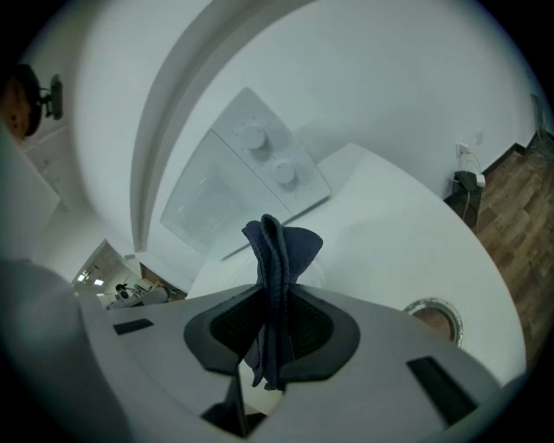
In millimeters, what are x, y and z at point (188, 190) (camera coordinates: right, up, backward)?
(-212, 69, -274)

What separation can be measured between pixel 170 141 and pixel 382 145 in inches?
43.90

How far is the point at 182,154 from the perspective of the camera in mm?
629

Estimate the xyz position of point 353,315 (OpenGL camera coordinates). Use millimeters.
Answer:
(40, -51, -54)

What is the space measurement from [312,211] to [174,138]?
856mm

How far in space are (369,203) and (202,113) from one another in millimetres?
765

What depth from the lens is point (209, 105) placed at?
0.45 m

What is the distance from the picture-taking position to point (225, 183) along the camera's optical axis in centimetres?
25.7

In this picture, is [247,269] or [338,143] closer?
[247,269]

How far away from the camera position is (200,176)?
25.1 centimetres

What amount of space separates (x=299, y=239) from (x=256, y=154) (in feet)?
0.58

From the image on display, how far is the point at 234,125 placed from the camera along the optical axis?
0.18 meters

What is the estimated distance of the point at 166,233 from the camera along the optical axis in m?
1.22

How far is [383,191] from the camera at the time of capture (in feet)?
0.60

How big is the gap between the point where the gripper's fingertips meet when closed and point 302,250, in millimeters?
39

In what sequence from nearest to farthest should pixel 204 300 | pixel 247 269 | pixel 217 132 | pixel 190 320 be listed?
pixel 190 320 → pixel 204 300 → pixel 217 132 → pixel 247 269

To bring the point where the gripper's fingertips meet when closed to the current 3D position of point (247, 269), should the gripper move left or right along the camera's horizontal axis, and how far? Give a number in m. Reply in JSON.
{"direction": "left", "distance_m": 0.065}

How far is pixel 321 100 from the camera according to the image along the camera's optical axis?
394 mm

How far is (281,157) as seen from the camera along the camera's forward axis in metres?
0.21

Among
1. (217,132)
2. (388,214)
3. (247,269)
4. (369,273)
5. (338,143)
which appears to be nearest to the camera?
(369,273)

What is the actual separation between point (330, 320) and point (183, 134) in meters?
0.90

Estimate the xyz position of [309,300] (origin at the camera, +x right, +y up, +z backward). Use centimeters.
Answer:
(2.0, -5.1, -7.4)

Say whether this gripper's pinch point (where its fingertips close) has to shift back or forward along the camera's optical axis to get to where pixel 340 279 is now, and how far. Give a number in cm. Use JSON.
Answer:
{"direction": "forward", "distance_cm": 4.0}

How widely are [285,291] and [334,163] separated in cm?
40.0

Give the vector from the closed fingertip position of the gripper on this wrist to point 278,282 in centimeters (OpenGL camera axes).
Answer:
(0.8, 0.5, 1.2)

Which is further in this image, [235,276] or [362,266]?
[235,276]

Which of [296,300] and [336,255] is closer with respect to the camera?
[296,300]
